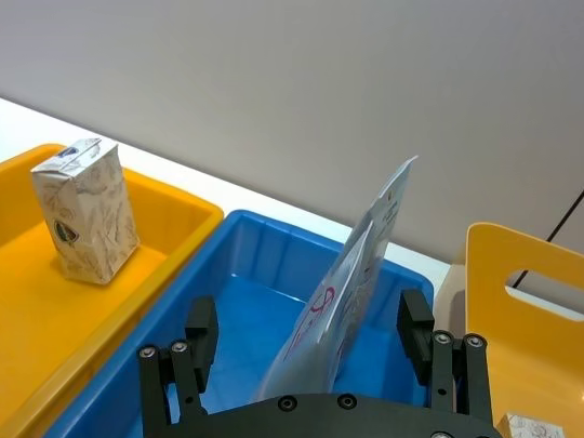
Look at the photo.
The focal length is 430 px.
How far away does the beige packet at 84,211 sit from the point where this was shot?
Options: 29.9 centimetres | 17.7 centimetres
29.9 centimetres

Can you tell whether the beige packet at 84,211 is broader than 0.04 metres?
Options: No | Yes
Yes

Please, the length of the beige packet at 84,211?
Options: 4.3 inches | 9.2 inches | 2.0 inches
4.3 inches

